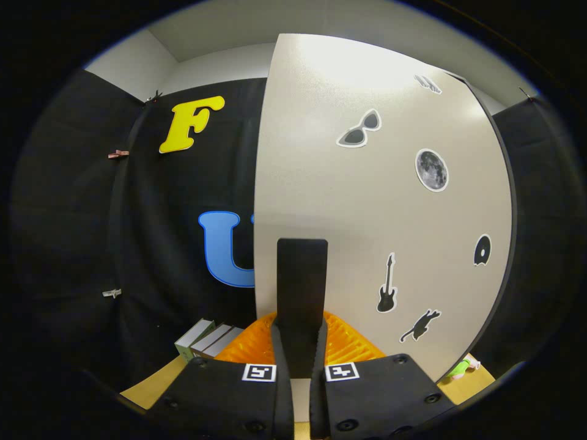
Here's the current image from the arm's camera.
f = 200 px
[request] Please report the distance between the lens and point column 134, row 230. I need it in m. No need to be exact. Return JSON.
[reply] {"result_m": 0.67}
[request] How far does point column 205, row 345 lie from the point of view of this shot? I need it in m. No need to be exact. Return JSON.
[reply] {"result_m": 0.33}
[request] Which of point column 235, row 182 and point column 460, row 160 is at the greater distance from the camera? Return JSON.
[reply] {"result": "point column 235, row 182"}
[request] Give the range difference of point column 238, row 187 relative to point column 436, row 220. I need it in m. No need to be exact. Return JSON.
[reply] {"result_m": 0.54}
[request] Can you estimate how far point column 227, row 339 is from point column 238, row 187? I need it in m. No need to be exact. Return JSON.
[reply] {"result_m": 0.57}
[request] Depth to point column 227, row 339, please. I need it in m. No need to be exact. Return JSON.
[reply] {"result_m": 0.37}
[request] how far apart point column 436, row 220 and point column 235, row 182
I need it in m. No need to be exact. Return JSON.
[reply] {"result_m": 0.67}
